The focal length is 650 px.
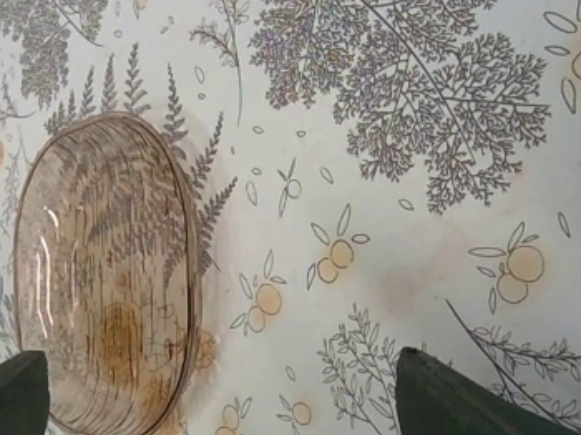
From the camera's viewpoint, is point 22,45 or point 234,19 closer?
point 234,19

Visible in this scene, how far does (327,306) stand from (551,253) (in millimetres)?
75

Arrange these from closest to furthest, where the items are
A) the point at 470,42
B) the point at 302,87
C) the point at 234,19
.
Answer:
the point at 470,42, the point at 302,87, the point at 234,19

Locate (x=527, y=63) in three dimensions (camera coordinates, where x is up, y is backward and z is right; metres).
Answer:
(0.041, -0.186, 0.063)

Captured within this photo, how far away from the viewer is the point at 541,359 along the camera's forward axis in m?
0.176

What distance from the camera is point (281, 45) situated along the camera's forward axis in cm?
24.6

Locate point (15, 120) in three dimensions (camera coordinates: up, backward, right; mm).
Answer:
(58, -383, -164)

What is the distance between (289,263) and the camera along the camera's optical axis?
0.773 ft

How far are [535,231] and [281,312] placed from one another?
94 mm

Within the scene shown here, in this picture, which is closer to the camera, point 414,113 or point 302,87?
point 414,113

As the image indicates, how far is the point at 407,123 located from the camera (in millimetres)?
209

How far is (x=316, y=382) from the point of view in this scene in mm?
225

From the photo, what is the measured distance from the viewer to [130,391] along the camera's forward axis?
0.959 feet

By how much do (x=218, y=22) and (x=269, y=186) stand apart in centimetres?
7.5

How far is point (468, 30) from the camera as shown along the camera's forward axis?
0.198 meters

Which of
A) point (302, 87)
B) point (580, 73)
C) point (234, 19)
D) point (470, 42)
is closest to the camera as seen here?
point (580, 73)

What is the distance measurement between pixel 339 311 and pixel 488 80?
84mm

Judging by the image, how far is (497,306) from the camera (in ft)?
0.609

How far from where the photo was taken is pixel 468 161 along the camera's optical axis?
19.5 centimetres

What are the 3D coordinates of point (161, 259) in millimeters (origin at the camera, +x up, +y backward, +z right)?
(-19, -284, -57)

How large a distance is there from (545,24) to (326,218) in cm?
8.6

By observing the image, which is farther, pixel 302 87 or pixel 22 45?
pixel 22 45

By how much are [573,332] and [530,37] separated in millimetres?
79
